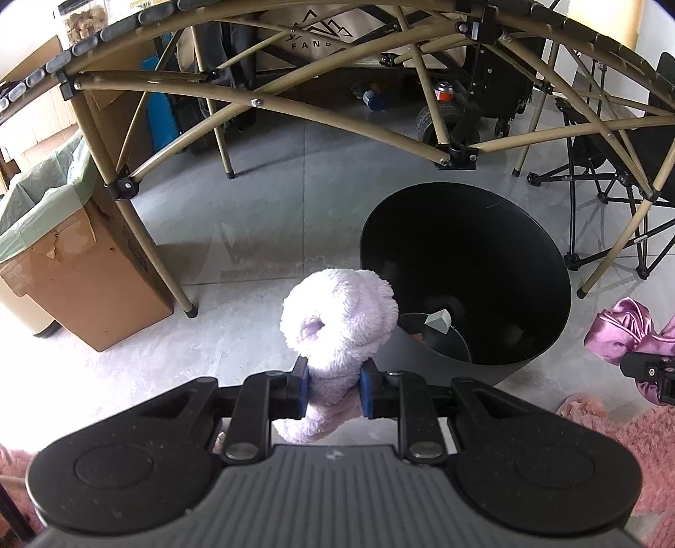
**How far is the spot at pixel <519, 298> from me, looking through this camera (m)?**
0.346

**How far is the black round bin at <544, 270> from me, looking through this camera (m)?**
0.293

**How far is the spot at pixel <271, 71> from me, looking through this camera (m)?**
0.656

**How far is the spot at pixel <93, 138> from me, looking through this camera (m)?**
0.244

